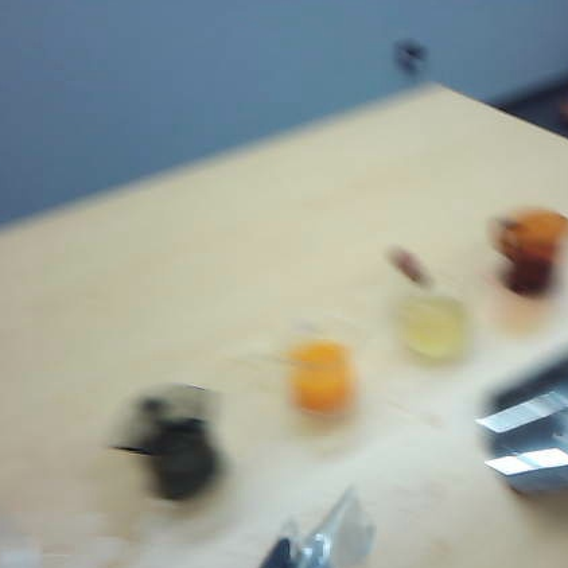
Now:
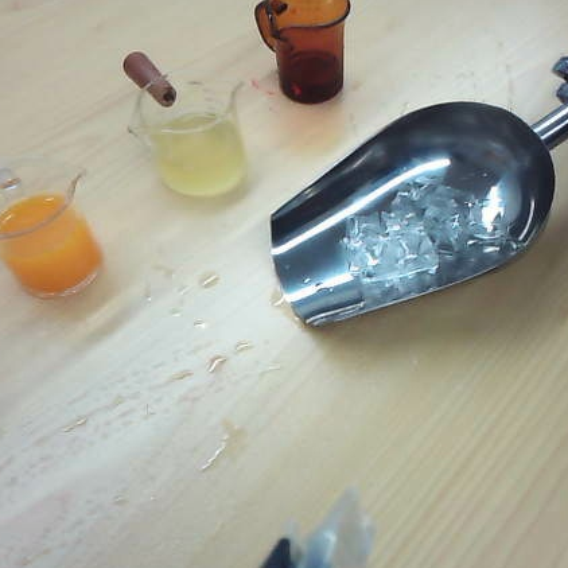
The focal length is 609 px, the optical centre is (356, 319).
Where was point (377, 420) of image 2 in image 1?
out of view
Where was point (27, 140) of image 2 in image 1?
[310, 297]
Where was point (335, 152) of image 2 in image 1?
[547, 337]
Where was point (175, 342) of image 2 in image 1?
[402, 467]
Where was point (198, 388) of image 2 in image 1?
[417, 507]
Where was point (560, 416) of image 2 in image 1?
out of view
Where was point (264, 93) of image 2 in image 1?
[491, 283]
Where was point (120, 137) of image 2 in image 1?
[377, 303]
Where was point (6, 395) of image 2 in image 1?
[274, 480]
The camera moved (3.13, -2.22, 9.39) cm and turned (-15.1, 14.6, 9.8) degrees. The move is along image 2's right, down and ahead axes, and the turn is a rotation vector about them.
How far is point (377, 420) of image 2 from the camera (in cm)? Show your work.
In image 1: out of view, so can't triangulate
Depth ≈ 32.3 cm
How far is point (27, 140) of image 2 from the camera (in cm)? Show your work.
In image 1: (310, 297)
Lens distortion: small
Corrected for the turn = (310, 297) rotated by (15.1, -14.6, -9.8) degrees = (123, 148)
Parallax in x = 123 - 27 = 96 px
Pixels from centre = 123 - 356 = -233 px
Depth = (focal length * move right - pixels from centre * move ahead) / parallax = (609 * 3.13 - (-233) * 9.39) / 96 = (1906.17 - (-2187.87)) / 96 = 4094.04 / 96 = 42.6 cm
